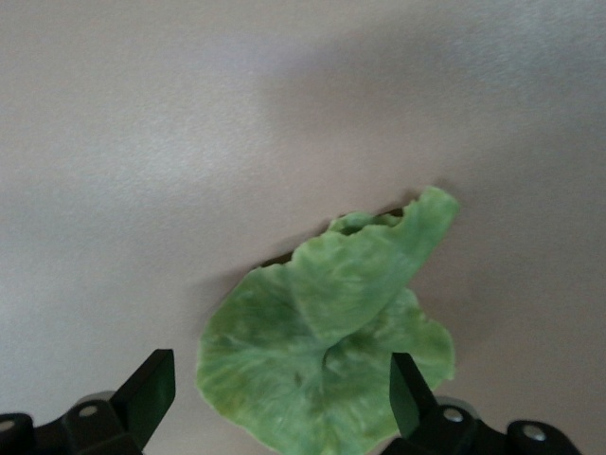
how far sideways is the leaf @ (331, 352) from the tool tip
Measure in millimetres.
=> right 22 mm
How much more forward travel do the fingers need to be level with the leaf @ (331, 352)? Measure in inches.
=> about 0.2 in
